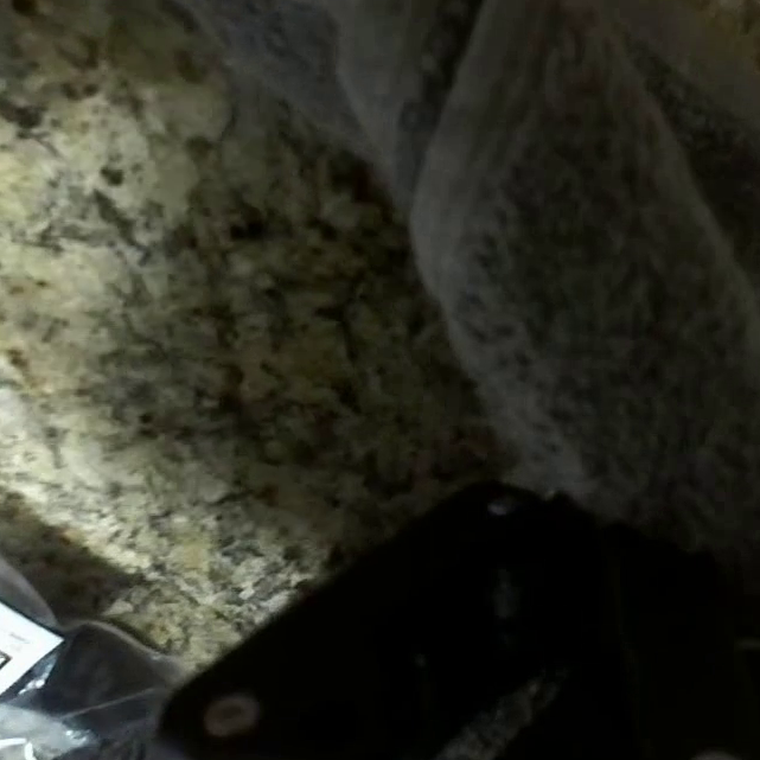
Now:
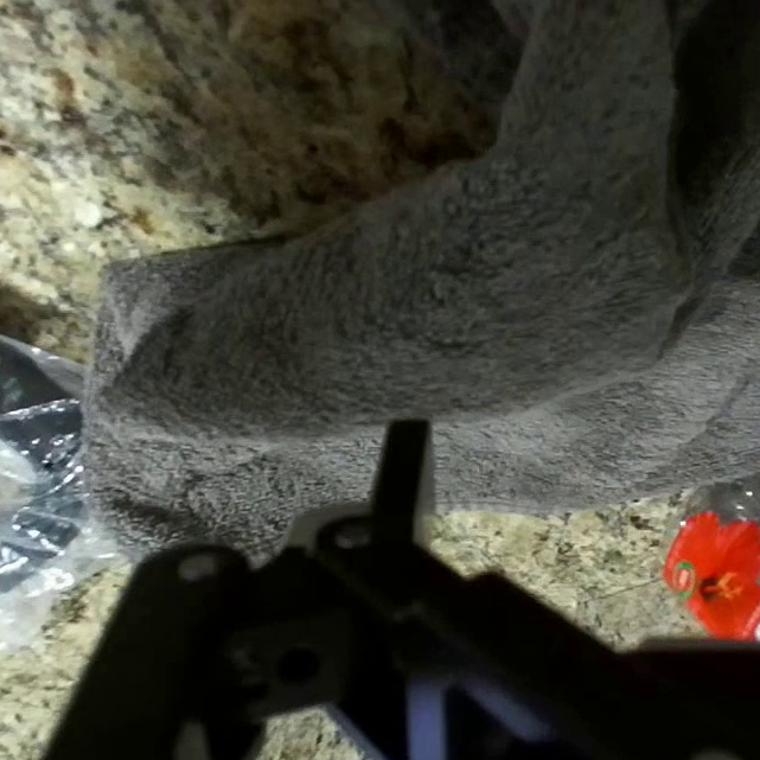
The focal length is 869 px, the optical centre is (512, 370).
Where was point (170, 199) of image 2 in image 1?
[304, 476]
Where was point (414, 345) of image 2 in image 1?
hidden
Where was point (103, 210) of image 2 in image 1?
[231, 487]
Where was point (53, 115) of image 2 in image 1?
[212, 403]
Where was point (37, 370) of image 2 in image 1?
[130, 654]
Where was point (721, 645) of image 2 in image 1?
on the gripper
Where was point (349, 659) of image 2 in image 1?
on the gripper
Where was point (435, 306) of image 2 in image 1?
hidden
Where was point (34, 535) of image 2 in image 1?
out of view
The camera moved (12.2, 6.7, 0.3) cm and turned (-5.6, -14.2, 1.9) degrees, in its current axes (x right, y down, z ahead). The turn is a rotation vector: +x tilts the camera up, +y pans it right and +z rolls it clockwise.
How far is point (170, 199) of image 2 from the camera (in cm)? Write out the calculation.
Match in image 1: (304, 476)
Lens distortion: small
Without the rotation = (304, 476) rotated by (5.6, 14.2, -1.9) degrees = (526, 392)
Disparity in x = 526 - 170 = 356 px
Pixels from centre = 526 - 512 = 14 px
Depth = (focal length * move right - pixels from centre * move ahead) / disparity = (869 * 12.2 - 14 * 0.3) / 356 = (10601.8 - 4.2) / 356 = 10597.6 / 356 = 29.8 cm
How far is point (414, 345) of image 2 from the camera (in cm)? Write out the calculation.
Match in image 1: hidden, so can't triangulate
Depth ~ 20.2 cm
